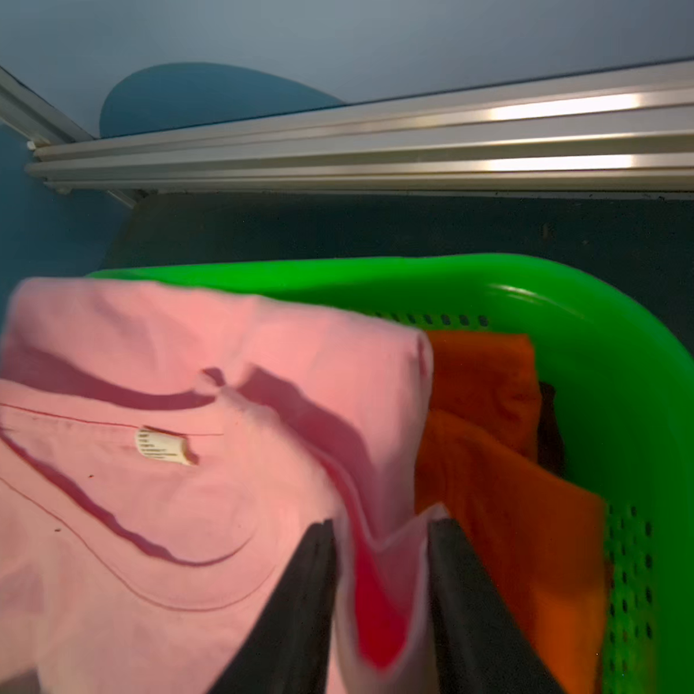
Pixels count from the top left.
Getting the TCP in line with the basket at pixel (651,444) takes eight centimetres right and one centimetre up.
The fingertips would draw even with the pink t-shirt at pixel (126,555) after a forward move of six centimetres.
For the fingers to line up with the pink t-shirt, the hand should shift twelve centimetres left.
